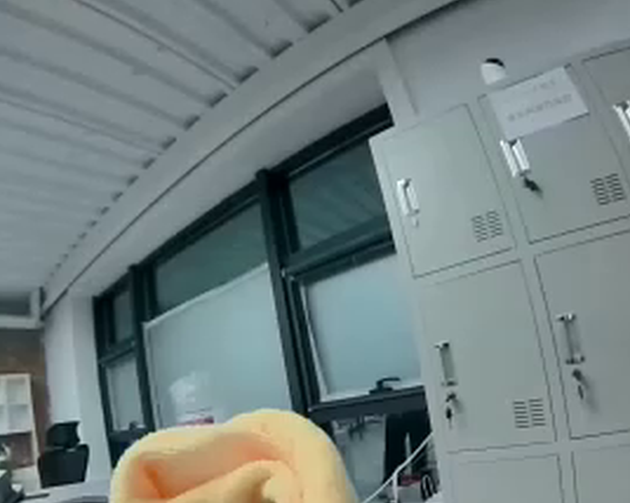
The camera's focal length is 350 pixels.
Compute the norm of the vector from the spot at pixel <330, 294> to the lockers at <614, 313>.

149 cm

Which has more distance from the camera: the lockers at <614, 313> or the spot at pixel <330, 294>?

the spot at pixel <330, 294>

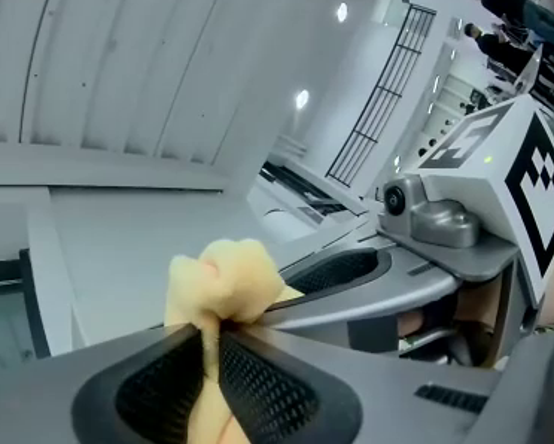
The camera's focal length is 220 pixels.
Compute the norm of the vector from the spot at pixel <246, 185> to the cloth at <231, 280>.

157 cm

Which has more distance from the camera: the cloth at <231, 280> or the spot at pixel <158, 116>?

the spot at pixel <158, 116>

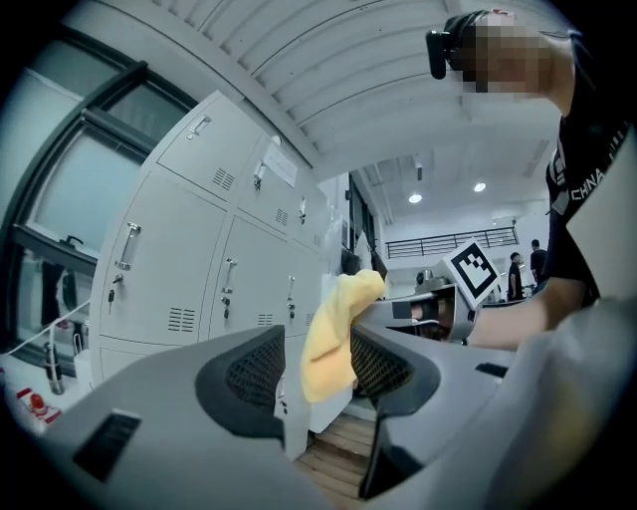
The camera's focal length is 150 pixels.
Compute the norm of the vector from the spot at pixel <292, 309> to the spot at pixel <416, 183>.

580 cm

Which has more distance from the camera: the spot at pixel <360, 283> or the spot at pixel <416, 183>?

the spot at pixel <416, 183>

